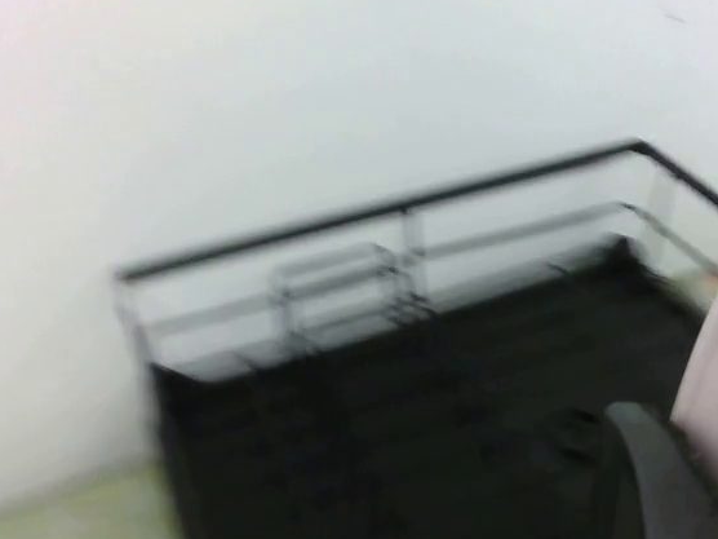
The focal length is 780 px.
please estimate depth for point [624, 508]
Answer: 3.8 inches.
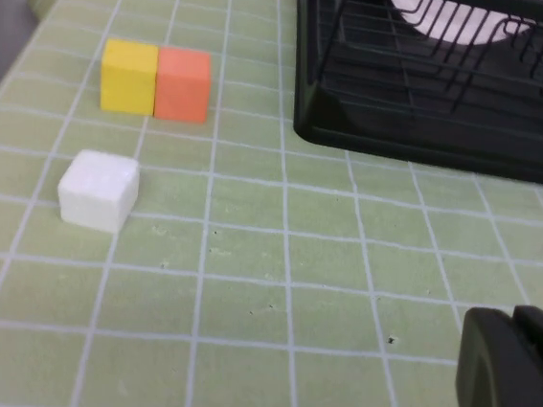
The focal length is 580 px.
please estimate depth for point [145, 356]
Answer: 11.0 inches.
